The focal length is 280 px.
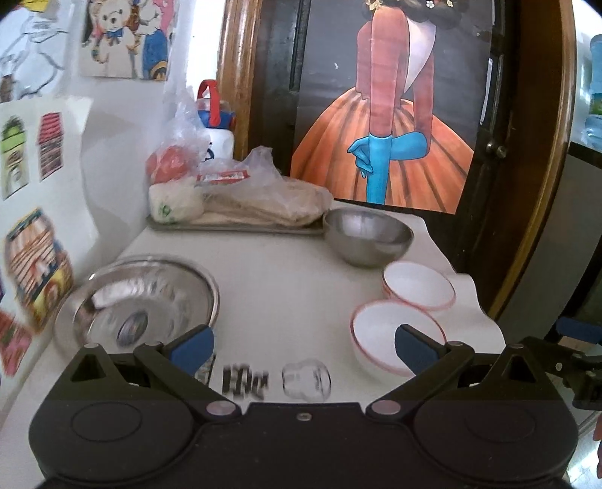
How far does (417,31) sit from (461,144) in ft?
1.326

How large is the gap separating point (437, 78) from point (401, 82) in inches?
5.14

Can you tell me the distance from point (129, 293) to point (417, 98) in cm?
86.6

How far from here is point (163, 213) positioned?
375 millimetres

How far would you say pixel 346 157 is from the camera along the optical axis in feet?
2.622

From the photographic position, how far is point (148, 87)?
1.094 feet

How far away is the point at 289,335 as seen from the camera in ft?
0.857

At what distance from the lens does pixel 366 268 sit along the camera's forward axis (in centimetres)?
37.6

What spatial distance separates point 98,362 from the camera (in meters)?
0.068

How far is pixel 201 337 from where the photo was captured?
115mm

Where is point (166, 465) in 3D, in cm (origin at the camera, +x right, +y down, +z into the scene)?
(-2.6, 3.9, 3.8)

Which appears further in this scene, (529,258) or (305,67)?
(529,258)

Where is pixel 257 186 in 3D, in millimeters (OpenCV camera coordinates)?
(-70, -110, 414)

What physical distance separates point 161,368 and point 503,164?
1114 mm

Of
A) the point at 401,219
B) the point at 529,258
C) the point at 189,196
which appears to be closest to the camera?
the point at 189,196

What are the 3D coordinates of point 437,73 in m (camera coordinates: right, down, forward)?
(0.410, -0.571, 0.655)

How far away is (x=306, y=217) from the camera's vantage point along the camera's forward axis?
0.431 metres

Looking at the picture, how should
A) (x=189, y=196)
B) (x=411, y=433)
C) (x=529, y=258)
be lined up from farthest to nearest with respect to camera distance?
(x=529, y=258) > (x=189, y=196) > (x=411, y=433)

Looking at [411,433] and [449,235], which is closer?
[411,433]

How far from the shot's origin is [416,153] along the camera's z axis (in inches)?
31.42

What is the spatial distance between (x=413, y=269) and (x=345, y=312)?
106 mm

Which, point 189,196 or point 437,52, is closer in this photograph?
point 189,196

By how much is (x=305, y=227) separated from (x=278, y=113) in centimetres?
46.5
